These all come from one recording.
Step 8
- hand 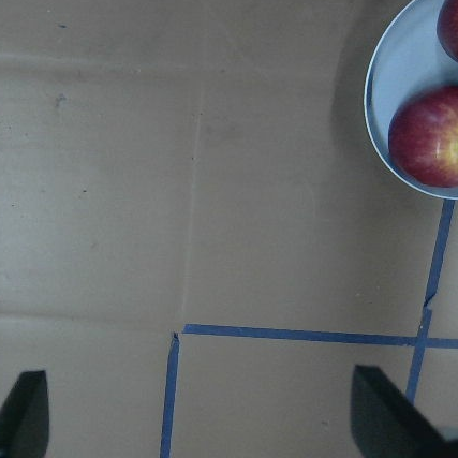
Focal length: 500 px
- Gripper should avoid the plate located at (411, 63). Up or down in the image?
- down
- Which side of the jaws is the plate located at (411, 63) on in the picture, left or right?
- right
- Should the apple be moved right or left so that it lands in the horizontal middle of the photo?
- left
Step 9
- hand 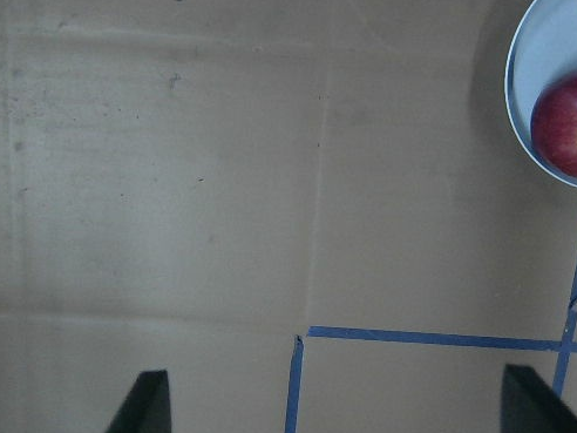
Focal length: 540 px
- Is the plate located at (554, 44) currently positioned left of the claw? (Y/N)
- N
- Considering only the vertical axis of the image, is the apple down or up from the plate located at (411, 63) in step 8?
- down
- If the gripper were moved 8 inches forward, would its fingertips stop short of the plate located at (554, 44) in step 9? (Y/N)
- Y
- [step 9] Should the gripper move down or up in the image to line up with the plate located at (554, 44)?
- up
